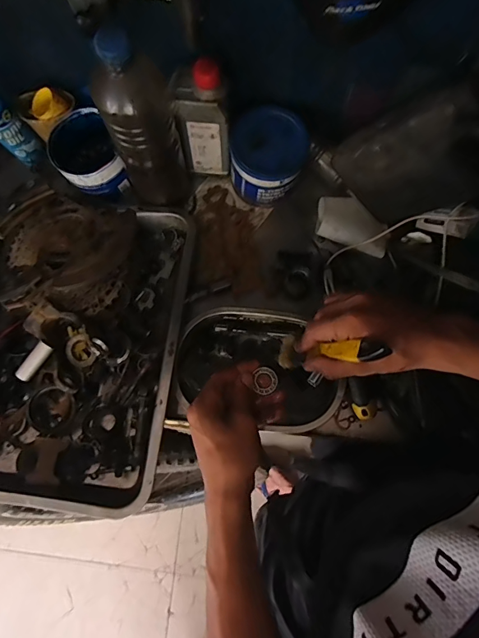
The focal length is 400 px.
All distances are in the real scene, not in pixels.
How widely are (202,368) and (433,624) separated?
1.163ft

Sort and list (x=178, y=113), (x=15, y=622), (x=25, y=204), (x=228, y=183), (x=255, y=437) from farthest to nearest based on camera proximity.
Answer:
1. (x=15, y=622)
2. (x=228, y=183)
3. (x=25, y=204)
4. (x=178, y=113)
5. (x=255, y=437)

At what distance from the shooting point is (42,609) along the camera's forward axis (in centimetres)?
126.6

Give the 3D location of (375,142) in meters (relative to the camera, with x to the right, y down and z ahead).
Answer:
(0.161, -0.209, 0.479)

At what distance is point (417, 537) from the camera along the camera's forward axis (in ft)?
0.996

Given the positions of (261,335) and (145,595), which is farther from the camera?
(145,595)

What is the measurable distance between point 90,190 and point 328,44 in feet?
1.156

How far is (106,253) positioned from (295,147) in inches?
11.04

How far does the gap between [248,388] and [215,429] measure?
0.213ft

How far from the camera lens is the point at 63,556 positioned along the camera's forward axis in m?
1.271

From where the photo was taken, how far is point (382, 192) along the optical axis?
1.740 feet

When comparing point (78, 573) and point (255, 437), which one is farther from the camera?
point (78, 573)

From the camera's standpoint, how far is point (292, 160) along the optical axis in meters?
0.520

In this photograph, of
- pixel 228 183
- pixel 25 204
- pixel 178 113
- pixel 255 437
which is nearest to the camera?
pixel 255 437

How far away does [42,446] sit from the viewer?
477mm

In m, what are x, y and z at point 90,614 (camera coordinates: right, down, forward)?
(-0.459, 0.908, 1.240)

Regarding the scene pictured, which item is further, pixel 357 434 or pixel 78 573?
pixel 78 573

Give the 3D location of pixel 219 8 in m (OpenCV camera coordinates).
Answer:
(-0.022, -0.332, 0.432)

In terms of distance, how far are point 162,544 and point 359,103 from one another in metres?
1.328

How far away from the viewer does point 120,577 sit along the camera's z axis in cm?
124.6

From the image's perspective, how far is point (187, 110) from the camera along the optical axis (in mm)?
483

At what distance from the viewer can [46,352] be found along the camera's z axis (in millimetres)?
512

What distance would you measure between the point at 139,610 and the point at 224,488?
117.6 cm
